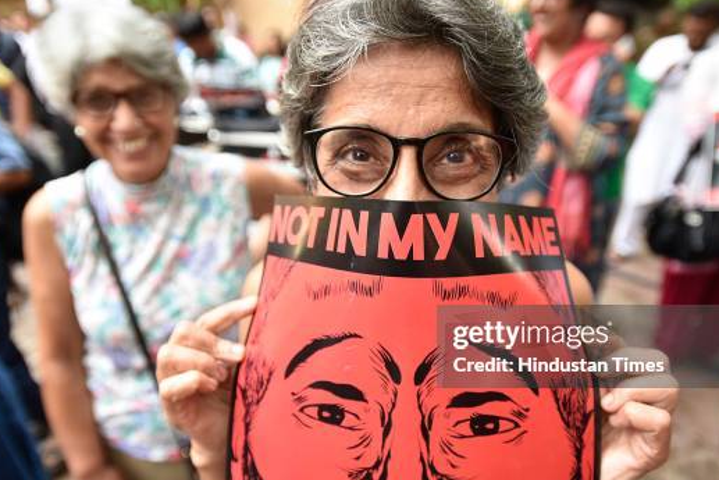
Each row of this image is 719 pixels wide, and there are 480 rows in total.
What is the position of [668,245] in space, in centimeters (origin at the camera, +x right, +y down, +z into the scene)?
(172, 3, 306)

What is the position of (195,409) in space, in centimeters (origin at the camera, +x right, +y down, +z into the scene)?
(-27, 28, 91)

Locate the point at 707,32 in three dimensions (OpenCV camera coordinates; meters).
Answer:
(2.30, -1.37, 3.67)

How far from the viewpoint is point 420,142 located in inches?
35.8

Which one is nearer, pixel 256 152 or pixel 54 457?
pixel 54 457

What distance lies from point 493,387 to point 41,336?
131cm

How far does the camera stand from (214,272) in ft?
4.91

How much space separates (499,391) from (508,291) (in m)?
0.13

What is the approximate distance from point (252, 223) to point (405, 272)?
41.3 inches

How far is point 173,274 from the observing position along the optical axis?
1.48 meters

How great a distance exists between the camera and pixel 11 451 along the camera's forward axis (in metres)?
1.56

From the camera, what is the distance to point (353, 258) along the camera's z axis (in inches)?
28.7

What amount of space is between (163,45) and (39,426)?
7.59 feet

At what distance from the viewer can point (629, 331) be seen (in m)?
0.77

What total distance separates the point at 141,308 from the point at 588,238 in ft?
5.62

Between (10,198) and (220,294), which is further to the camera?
(10,198)

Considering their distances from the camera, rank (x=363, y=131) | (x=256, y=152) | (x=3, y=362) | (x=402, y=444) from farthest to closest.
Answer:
(x=256, y=152)
(x=3, y=362)
(x=363, y=131)
(x=402, y=444)

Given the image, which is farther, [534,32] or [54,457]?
[54,457]

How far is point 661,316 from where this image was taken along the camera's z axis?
768 mm

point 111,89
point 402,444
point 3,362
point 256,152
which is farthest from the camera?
point 256,152

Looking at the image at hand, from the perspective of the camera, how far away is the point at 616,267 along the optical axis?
5.21 metres

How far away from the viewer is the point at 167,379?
879 millimetres

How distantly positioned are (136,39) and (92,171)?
379mm
